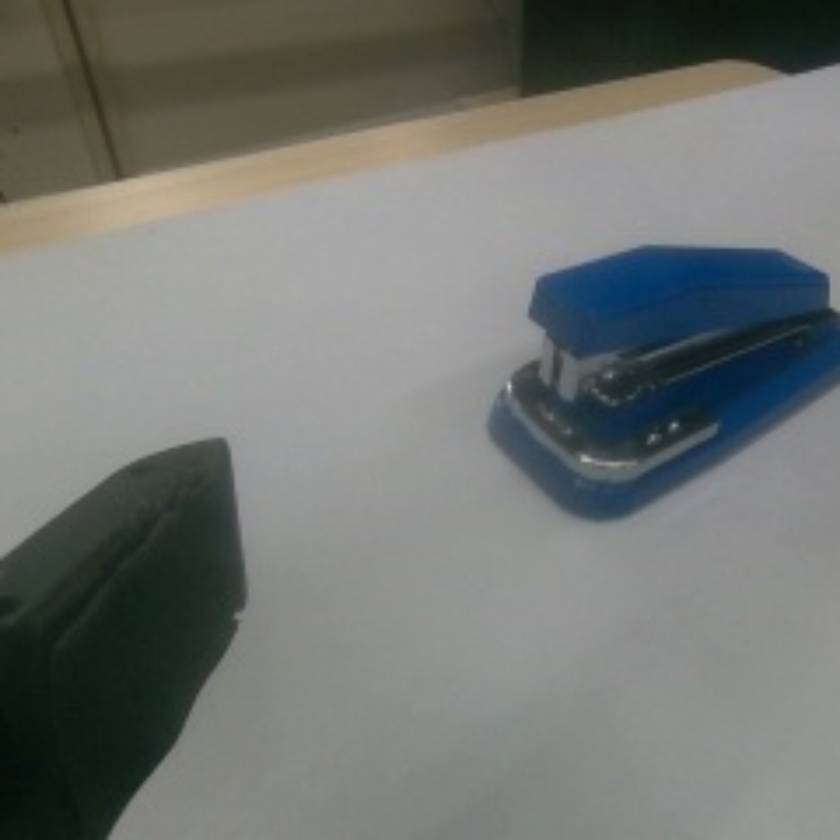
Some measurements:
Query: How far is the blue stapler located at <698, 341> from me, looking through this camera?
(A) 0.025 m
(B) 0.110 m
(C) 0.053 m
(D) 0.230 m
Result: D
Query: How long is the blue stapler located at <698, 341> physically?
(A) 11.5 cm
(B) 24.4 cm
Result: A
